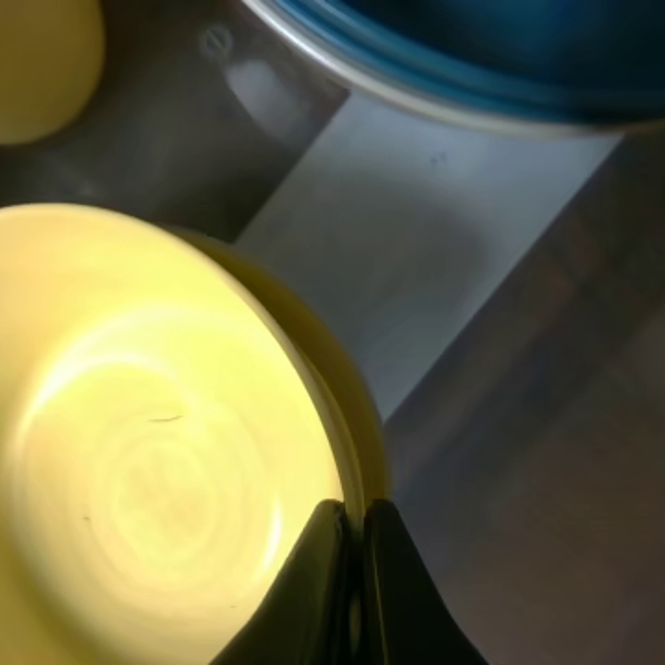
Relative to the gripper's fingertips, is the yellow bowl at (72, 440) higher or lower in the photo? Higher.
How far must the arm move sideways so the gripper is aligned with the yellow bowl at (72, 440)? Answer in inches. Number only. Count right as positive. -2.7
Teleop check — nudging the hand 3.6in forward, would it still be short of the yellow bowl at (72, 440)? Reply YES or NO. NO.
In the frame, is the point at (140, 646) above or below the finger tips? Below.
